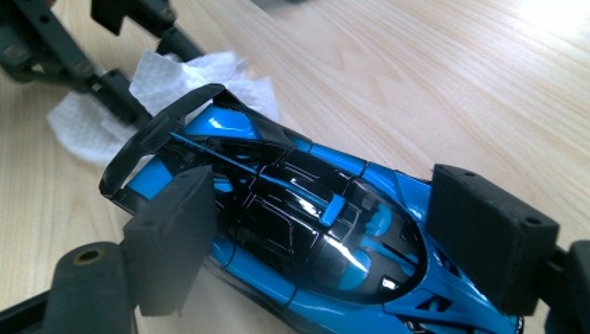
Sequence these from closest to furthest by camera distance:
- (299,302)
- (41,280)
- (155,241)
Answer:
(155,241) → (299,302) → (41,280)

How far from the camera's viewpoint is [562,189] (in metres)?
0.130

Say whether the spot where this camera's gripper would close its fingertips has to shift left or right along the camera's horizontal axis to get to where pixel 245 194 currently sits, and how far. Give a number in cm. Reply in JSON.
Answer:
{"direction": "left", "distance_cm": 2.6}

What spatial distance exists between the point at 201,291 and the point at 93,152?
10.7cm

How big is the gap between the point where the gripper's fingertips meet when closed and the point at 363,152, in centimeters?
4.9

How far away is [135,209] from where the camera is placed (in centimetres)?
9.8

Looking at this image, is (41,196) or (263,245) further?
(41,196)

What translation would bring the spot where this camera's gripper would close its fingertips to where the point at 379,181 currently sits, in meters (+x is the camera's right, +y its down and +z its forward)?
(0.023, -0.001, 0.000)

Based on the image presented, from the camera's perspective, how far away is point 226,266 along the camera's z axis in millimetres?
100

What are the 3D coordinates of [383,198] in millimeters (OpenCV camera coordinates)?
(32, 11, 108)

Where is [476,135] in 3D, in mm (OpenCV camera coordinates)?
(92, -16, 152)

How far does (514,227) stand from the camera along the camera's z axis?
0.198 ft

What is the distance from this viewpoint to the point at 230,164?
11.4 cm

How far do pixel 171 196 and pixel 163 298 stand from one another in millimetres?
21

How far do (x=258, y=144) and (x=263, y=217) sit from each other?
34mm

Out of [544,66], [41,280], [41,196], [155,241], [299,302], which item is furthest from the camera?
[544,66]

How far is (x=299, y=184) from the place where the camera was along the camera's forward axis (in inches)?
4.11

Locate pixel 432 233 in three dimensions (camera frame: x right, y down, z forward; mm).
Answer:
(44, 21, 96)

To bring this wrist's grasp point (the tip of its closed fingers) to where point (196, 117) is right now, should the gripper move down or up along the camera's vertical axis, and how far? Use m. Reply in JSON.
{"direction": "up", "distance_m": 0.028}

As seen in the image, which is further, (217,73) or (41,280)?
(217,73)

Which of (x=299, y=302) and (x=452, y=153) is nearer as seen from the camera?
(x=299, y=302)

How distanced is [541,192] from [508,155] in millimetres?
22

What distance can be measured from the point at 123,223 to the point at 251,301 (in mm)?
72

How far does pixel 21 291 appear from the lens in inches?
4.89

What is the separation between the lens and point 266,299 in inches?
3.72

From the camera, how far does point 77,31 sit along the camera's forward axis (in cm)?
26.1

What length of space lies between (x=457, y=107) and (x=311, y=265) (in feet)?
0.416
